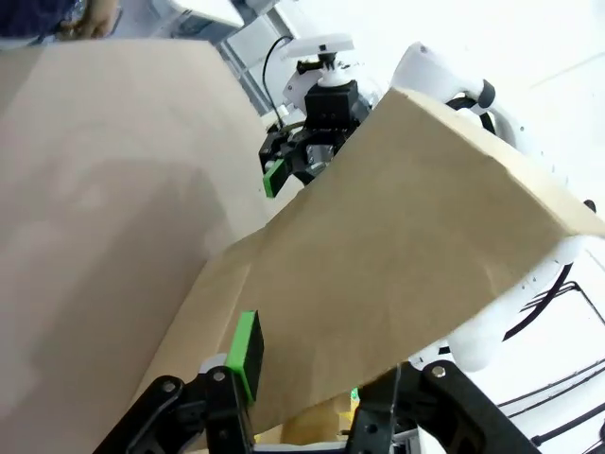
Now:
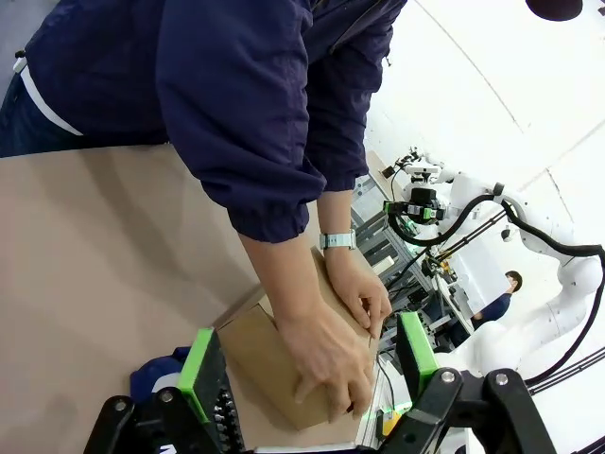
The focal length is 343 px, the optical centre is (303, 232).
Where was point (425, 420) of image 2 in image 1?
on the gripper
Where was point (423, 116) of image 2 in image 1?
[369, 30]
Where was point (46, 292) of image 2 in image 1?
out of view
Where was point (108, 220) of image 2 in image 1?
out of view
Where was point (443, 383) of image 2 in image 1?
on the gripper
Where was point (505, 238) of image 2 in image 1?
hidden
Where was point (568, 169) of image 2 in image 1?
[517, 108]
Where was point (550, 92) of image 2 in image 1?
[511, 29]
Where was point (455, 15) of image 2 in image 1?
out of view
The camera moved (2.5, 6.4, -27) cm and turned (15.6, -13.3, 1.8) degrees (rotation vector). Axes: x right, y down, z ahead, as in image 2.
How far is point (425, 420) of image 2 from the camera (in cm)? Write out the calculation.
In image 1: it moves with the camera, so can't triangulate
Depth by eye ≈ 8.2 cm
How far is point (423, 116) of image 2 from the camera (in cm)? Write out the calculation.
In image 1: (369, 30)
Lens distortion: too large to triangulate
Depth by eye ≈ 357.3 cm
